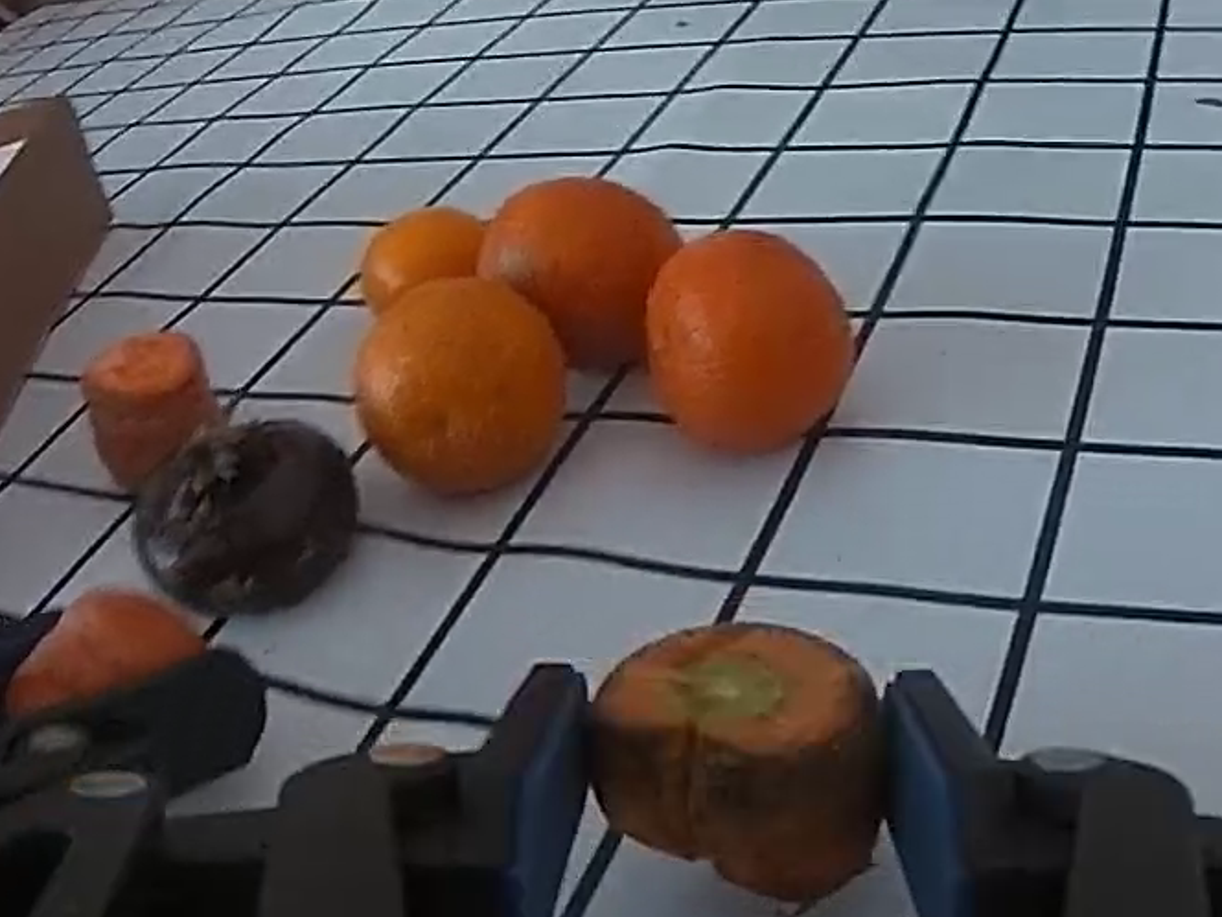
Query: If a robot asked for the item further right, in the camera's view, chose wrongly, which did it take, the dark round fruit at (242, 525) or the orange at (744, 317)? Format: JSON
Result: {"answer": "the dark round fruit"}
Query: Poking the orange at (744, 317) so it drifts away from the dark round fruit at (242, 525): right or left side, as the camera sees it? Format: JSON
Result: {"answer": "left"}
